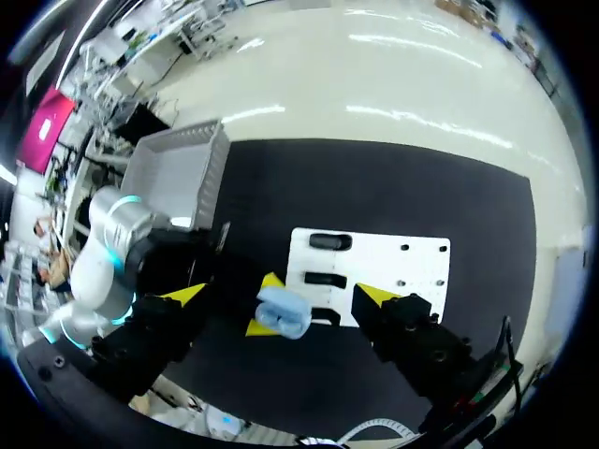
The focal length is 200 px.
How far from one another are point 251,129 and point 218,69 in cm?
135.6

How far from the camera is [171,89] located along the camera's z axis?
205.8 centimetres

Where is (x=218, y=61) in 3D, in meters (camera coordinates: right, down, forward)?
(-0.935, -2.115, 1.914)

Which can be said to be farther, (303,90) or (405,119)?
(303,90)

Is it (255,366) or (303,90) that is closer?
(255,366)

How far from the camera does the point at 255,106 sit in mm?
1483

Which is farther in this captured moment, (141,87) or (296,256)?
(141,87)

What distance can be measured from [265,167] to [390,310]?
0.369 metres

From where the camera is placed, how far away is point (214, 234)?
0.393 m

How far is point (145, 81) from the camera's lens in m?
2.313

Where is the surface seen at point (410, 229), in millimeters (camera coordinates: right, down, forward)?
(214, 20, 300)

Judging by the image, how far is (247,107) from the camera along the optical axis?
4.941 feet

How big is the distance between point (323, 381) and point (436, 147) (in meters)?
1.450

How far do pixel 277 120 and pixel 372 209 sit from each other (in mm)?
1307

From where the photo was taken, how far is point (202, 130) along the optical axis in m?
0.404

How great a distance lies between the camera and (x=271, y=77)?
1.541 meters

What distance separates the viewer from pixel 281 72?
1.530m

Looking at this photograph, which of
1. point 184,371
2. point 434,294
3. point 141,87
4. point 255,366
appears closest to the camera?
point 434,294

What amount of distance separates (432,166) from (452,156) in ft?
0.230

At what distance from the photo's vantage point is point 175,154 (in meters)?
0.486

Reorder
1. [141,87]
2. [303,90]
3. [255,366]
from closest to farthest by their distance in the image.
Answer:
[255,366], [303,90], [141,87]

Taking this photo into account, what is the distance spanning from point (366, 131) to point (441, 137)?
0.590 m

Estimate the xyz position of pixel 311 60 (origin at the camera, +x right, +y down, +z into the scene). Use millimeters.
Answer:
(228, -1565, 1489)
